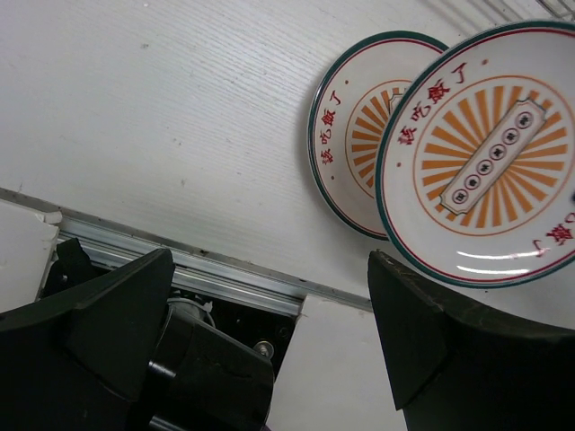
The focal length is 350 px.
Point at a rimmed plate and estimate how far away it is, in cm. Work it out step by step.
Position in the image: (360, 90)
Edge pixels: (336, 213), (393, 32)
Size in pixels = √((393 - 336)² + (213 - 32)²) = 190 px
Actual size ≈ 16.0 cm
Distance = focal length · actual size / size in pixels = 350 · 16.0 / 190 = 29.5 cm
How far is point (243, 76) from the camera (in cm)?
28.1
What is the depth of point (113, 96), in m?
0.26
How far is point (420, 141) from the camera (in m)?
0.23
